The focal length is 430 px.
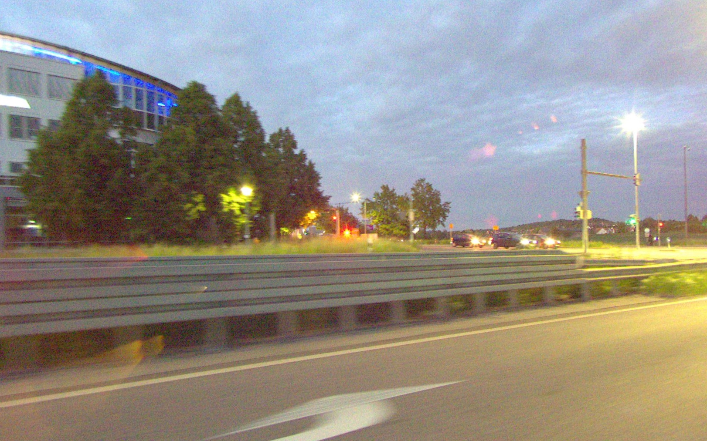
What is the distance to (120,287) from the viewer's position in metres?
4.62

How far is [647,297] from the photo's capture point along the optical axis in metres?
10.5

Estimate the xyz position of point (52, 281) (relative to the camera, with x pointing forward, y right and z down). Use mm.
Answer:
(4282, -3048, 593)

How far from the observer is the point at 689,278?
448 inches

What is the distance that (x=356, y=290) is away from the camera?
6.26 meters

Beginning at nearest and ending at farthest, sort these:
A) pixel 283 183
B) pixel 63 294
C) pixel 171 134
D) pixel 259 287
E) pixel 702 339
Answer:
pixel 63 294 → pixel 259 287 → pixel 702 339 → pixel 171 134 → pixel 283 183

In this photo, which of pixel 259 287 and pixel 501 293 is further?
pixel 501 293

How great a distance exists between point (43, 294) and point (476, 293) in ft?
21.0

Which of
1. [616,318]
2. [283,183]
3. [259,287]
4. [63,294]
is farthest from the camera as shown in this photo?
[283,183]

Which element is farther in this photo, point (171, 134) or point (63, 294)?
point (171, 134)

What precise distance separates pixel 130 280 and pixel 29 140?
3944 cm

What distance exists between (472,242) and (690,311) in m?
37.1

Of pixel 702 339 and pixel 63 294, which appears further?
pixel 702 339

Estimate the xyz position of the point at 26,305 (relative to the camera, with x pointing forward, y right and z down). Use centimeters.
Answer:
(411, -318, 80)

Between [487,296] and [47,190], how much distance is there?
2779 centimetres

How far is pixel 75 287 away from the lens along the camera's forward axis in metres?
4.41

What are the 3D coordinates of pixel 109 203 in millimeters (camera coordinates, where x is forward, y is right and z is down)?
(26980, -15424, -1018)

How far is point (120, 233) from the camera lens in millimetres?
31121

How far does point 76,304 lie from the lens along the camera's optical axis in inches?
170

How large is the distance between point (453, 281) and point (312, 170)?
135 ft

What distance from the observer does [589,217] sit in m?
31.5

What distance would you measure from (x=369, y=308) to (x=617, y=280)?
287 inches

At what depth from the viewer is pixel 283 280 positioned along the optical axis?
221 inches
